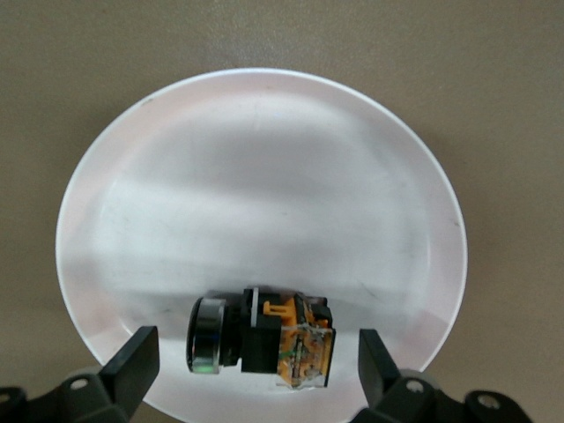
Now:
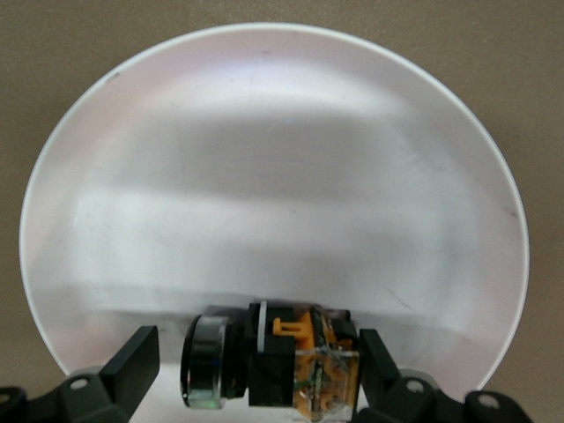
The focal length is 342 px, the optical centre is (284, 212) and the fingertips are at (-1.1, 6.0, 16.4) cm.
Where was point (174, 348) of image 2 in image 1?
[178, 326]
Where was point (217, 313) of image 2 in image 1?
[217, 296]
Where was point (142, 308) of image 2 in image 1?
[152, 289]
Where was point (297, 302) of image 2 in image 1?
[283, 289]
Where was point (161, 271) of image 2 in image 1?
[171, 258]
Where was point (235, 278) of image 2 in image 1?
[233, 266]
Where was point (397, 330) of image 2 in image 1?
[365, 314]
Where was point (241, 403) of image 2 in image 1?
[235, 369]
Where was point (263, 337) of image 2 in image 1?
[255, 315]
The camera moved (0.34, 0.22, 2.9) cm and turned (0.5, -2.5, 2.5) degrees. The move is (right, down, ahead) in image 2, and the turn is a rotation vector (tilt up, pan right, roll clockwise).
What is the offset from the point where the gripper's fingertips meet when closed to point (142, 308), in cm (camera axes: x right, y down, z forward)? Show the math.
In image 1: (152, 289)
Lens distortion: small
Without the rotation = (152, 289) rotated by (-0.5, 2.5, -2.5) degrees = (172, 296)
Disparity in x = 172 - 142 = 30 px
Pixels from centre = 172 - 284 = -112 px
Depth = (focal length * move right - pixels from centre * move ahead) / disparity = (342 * 0.34 - (-112) * 2.9) / 30 = (116.28 - (-324.8)) / 30 = 441.08 / 30 = 14.7 cm
Right of the camera = (x - centre x) * depth / focal length = (142 - 284) * 14.7 / 342 = -6.1 cm
Down from the camera = (y - centre y) * depth / focal length = (308 - 212) * 14.7 / 342 = 4.1 cm
Offset = (right, down, depth) - fingertips = (-6.1, 4.1, 14.7) - (-1.1, 6.0, 16.4) = (-5.0, -1.9, -1.7) cm
If I closed now, would that point be between the fingertips? no
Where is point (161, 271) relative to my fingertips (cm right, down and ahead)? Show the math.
In image 1: (171, 258)
Lens distortion: small
Without the rotation = (171, 258) rotated by (-0.5, 2.5, -2.5) degrees = (189, 265)
Disparity in x = 189 - 161 = 28 px
Pixels from centre = 189 - 284 = -95 px
Depth = (focal length * move right - pixels from centre * move ahead) / disparity = (342 * 0.34 - (-95) * 2.9) / 28 = (116.28 - (-275.5)) / 28 = 391.78 / 28 = 14.0 cm
Right of the camera = (x - centre x) * depth / focal length = (161 - 284) * 14.0 / 342 = -5.0 cm
Down from the camera = (y - centre y) * depth / focal length = (271 - 212) * 14.0 / 342 = 2.4 cm
Offset = (right, down, depth) - fingertips = (-5.0, 2.4, 14.0) - (-1.1, 6.0, 16.4) = (-3.9, -3.6, -2.4) cm
If I closed now, would that point be between the fingertips? no
